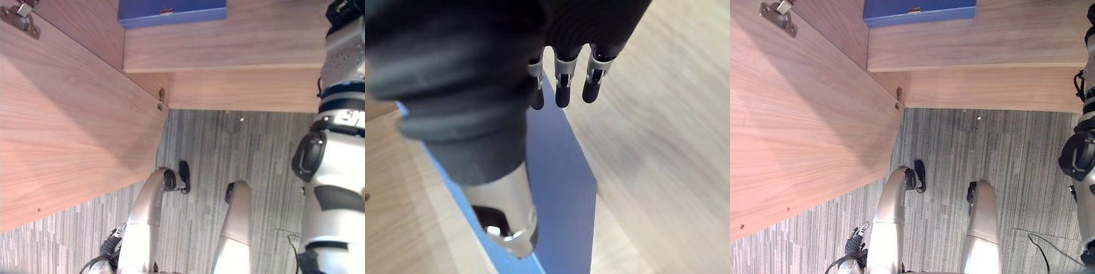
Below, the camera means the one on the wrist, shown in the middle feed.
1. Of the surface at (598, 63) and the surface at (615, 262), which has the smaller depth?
The surface at (598, 63).
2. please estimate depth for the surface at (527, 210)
2.8 in.
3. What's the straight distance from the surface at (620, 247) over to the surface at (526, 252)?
10.7 in.
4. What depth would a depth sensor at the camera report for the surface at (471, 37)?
1.5 in.
